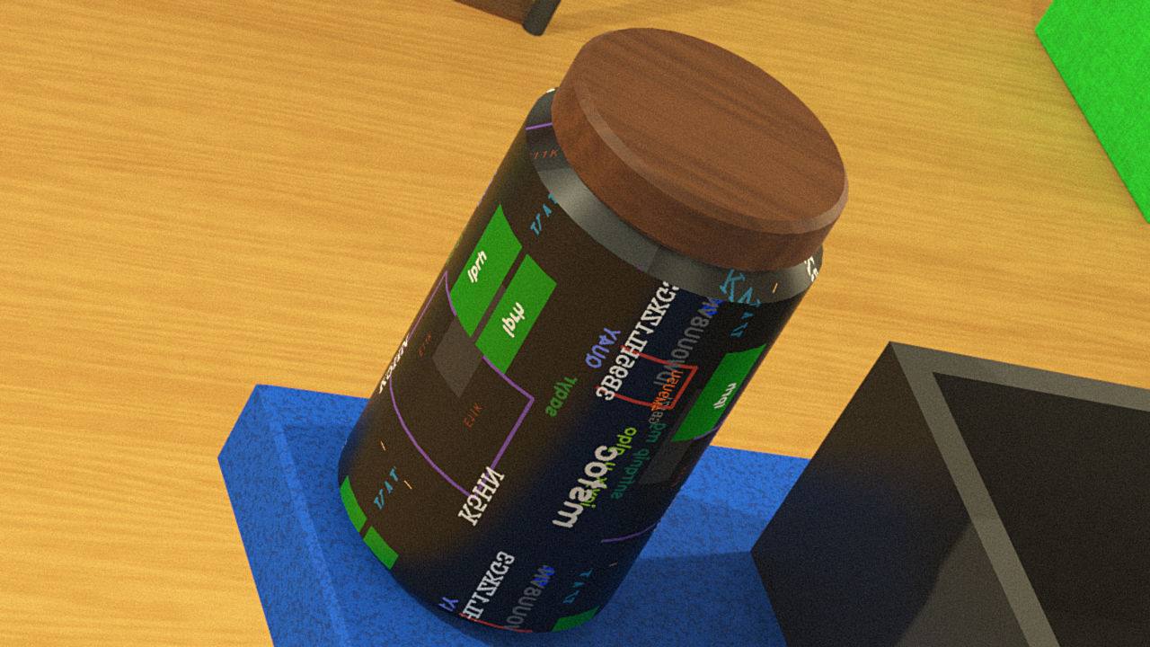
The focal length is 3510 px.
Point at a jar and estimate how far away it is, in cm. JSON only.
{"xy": [591, 330], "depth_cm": 76.9}
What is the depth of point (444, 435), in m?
0.799
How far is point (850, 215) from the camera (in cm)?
283.2
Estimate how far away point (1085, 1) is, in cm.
315.5
